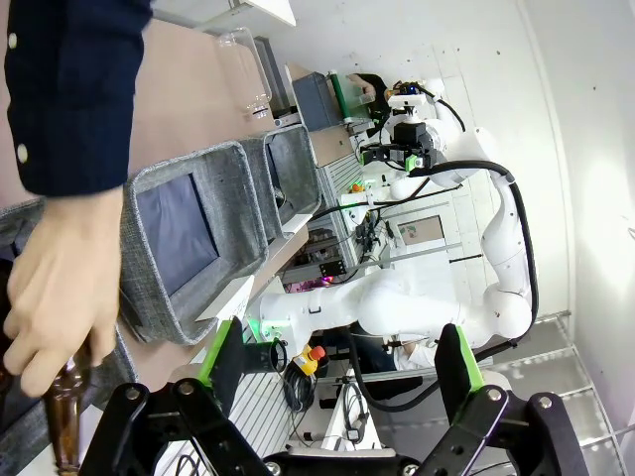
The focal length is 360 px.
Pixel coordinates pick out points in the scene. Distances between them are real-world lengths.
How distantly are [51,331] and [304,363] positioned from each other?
0.83 metres

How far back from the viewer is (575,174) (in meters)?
2.08

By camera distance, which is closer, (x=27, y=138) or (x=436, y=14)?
(x=27, y=138)

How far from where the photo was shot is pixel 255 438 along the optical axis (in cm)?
81.1

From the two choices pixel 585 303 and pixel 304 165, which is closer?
pixel 304 165

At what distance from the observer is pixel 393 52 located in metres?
2.48

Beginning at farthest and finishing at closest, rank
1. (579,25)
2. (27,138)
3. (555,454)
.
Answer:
(579,25) → (27,138) → (555,454)

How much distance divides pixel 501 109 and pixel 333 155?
1.46 metres

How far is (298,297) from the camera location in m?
0.92

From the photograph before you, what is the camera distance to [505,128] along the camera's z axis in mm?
2382

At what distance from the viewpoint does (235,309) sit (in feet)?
1.85

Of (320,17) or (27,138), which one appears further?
(320,17)

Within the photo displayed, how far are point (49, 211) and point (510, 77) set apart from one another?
2893 mm

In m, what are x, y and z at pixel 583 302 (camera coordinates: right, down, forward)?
(2.092, 0.468, 2.245)

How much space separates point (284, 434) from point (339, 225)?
1.20 meters

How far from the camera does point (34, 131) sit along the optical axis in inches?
6.31

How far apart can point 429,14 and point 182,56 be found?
236.0 centimetres

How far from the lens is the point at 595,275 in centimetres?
199.3

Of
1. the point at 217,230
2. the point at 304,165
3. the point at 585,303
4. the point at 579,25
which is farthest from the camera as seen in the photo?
the point at 585,303

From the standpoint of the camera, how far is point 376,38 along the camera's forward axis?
2.48 meters

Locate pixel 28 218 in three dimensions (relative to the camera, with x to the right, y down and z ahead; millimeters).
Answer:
(-284, -24, 272)

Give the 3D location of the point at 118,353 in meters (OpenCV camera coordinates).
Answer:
(-0.202, 0.112, 0.316)

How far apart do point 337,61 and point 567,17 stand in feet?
5.92
